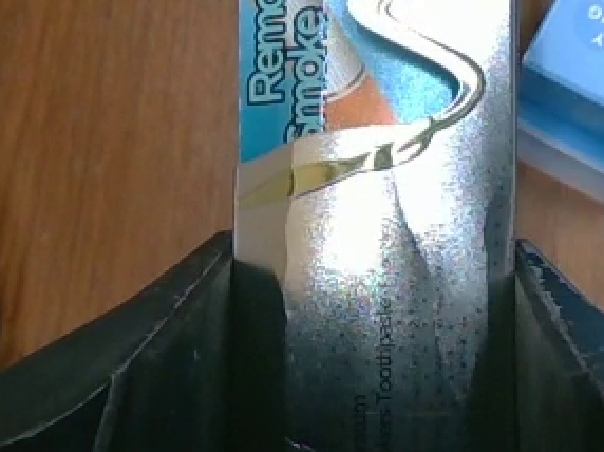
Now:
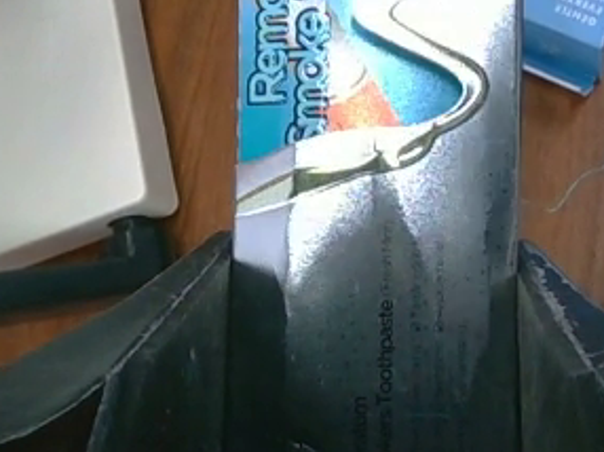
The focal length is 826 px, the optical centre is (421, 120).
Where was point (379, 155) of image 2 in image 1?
moved
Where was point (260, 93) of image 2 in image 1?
moved
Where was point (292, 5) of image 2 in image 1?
moved
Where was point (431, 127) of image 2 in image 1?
moved
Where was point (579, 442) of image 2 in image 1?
on the gripper
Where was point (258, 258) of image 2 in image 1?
moved
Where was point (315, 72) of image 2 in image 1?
moved
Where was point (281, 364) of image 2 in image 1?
moved
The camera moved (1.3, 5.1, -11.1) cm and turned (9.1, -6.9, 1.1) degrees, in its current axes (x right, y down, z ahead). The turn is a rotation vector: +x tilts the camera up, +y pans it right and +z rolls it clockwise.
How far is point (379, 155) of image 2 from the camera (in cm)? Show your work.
Match in image 1: it moved, so can't triangulate
Depth by eye ~ 12.7 cm
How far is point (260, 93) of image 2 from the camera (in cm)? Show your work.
Match in image 1: it moved, so can't triangulate
Depth by eye ~ 13.1 cm
